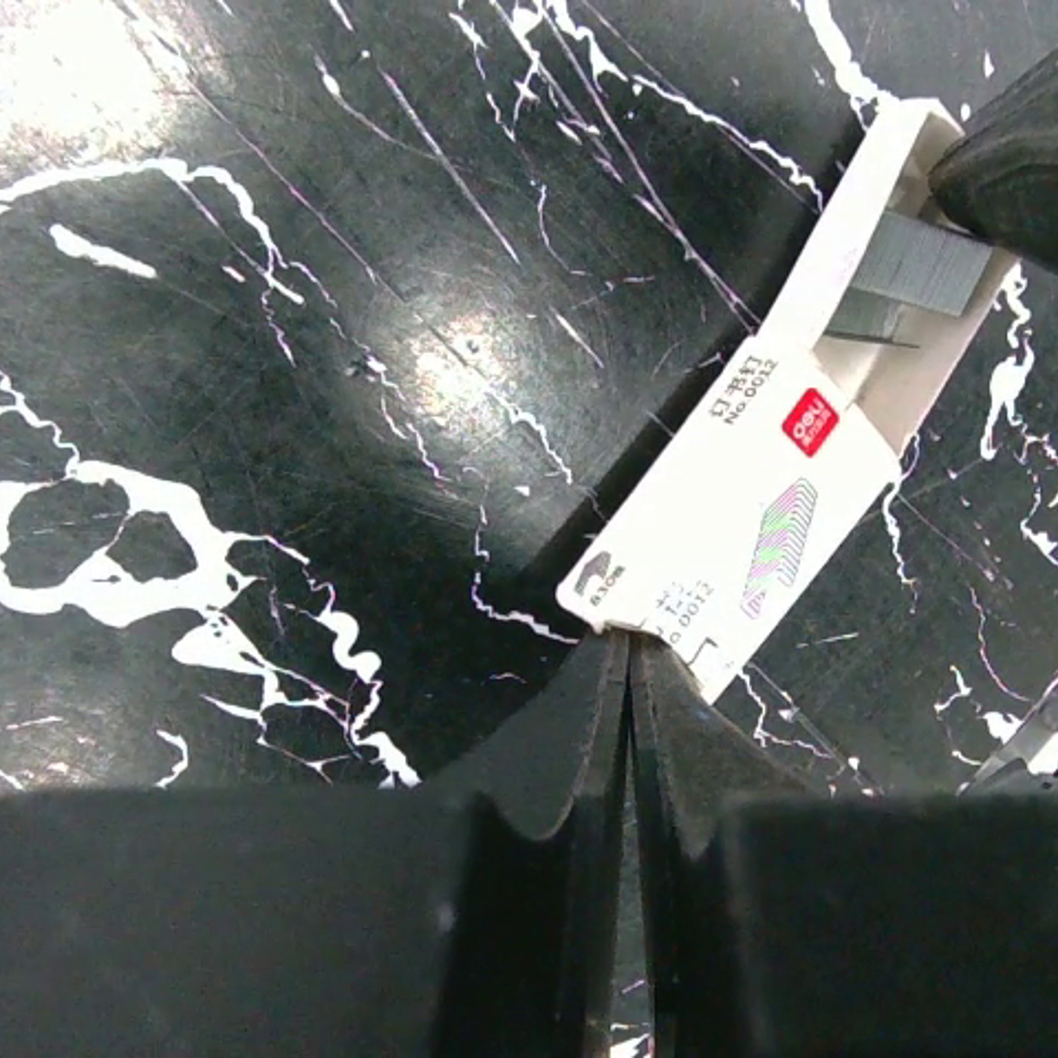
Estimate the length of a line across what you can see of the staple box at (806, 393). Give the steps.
Physical size ≈ 3.2 cm
Edges: (739, 348), (900, 456)
Size in the image = √((900 − 739)² + (456 − 348)²) = 194 px
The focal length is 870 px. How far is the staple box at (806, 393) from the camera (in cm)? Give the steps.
Distance from the camera = focal length × physical size ÷ size in the image = 870 × 3.2 ÷ 194 = 14.4 cm
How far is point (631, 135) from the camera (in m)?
0.125
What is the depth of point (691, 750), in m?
0.088
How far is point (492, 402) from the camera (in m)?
0.129
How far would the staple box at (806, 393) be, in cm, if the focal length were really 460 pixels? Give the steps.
Distance from the camera = focal length × physical size ÷ size in the image = 460 × 3.2 ÷ 194 = 7.6 cm
